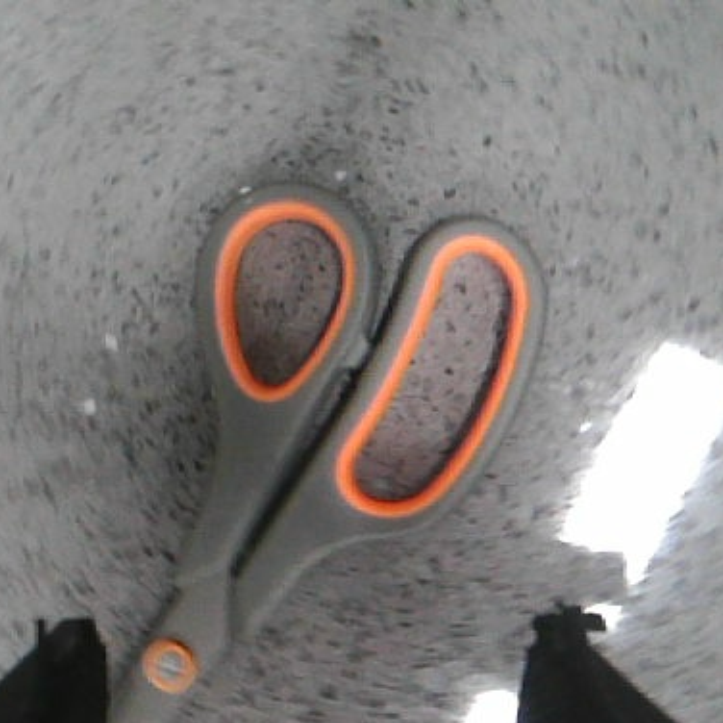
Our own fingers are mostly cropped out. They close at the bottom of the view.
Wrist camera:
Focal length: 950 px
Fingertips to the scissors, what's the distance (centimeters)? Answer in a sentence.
The scissors are 9.4 centimeters away.
